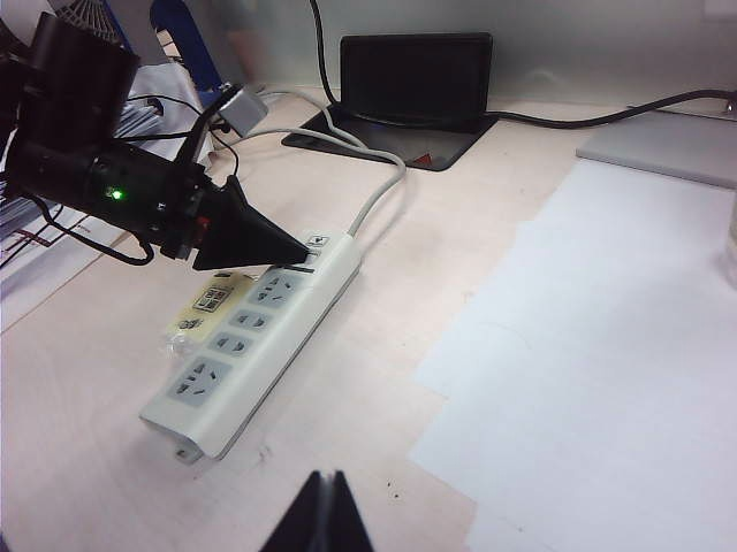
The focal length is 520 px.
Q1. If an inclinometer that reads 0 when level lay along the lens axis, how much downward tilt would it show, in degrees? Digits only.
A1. 39

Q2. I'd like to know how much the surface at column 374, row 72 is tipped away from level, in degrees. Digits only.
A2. 67

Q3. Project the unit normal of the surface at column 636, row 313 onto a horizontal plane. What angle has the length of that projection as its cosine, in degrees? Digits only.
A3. 90

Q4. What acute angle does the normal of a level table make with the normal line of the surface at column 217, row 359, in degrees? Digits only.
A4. 2

